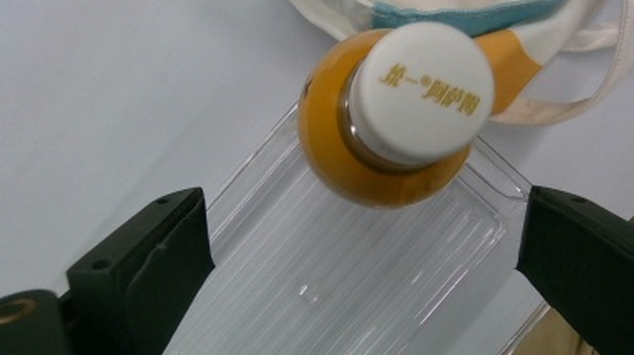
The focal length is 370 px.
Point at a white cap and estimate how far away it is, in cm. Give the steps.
Pixel: (421, 92)
Edges: (365, 57), (477, 132)
Span in the image = √((477 − 365)² + (132 − 57)²) = 135 px
True span ≈ 2.9 cm
Distance from the camera = focal length × true span / span in the image = 370 × 2.9 / 135 = 7.9 cm
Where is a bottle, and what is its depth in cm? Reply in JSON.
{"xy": [396, 101], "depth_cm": 7.7}
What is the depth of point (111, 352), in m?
0.063
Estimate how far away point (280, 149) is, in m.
0.245
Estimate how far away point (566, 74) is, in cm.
24.9
